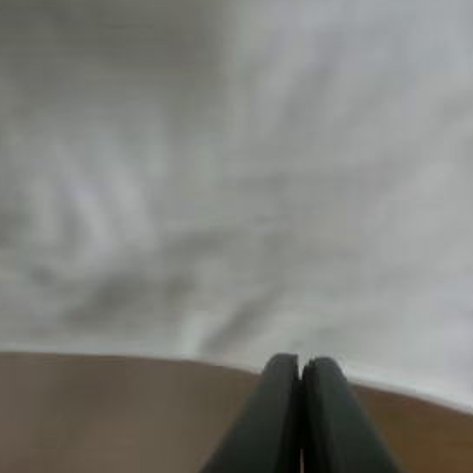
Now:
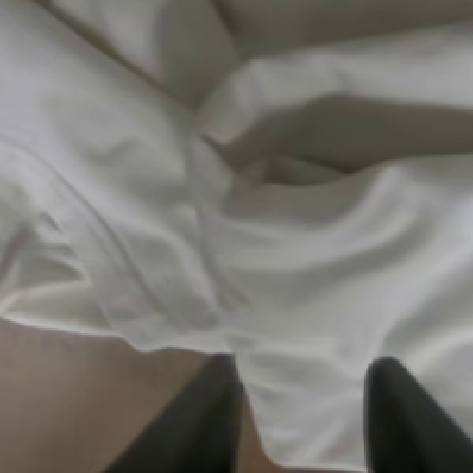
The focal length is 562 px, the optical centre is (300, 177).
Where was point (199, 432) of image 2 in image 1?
on the gripper
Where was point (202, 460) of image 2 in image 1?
on the gripper
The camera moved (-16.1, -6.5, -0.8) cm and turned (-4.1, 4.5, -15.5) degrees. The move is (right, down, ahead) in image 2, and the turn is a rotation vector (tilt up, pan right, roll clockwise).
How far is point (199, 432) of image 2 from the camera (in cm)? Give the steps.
Match in image 1: it moves with the camera, so can't triangulate
Depth: about 6.6 cm
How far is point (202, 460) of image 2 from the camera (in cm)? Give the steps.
Match in image 1: it moves with the camera, so can't triangulate
Depth: about 6.6 cm
